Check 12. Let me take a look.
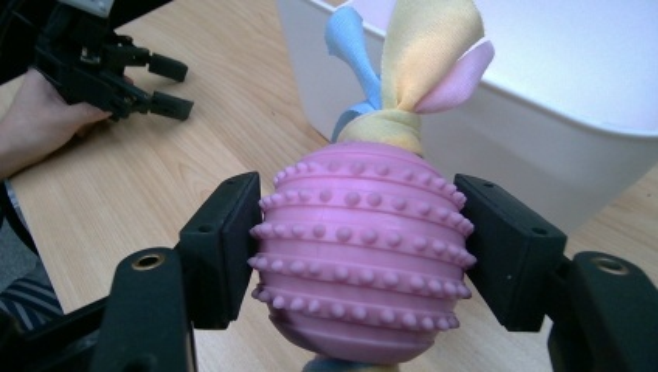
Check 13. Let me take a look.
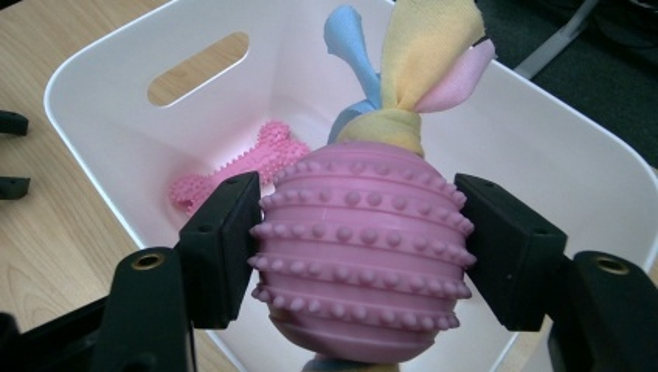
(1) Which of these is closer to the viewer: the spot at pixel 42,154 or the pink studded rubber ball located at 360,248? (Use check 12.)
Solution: The pink studded rubber ball located at 360,248
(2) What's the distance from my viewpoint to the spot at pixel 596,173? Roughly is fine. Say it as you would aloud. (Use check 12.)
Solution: One hundred thirty-eight millimetres
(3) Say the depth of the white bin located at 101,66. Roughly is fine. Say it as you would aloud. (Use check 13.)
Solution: One hundred eighty-three millimetres
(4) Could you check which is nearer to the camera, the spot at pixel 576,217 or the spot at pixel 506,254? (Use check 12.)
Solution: The spot at pixel 506,254
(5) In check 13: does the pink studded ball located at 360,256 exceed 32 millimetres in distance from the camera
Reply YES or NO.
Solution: YES
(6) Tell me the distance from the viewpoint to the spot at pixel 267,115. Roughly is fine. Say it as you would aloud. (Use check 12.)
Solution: Three hundred sixty-one millimetres
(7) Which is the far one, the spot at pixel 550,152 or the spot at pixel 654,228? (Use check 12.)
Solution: The spot at pixel 654,228
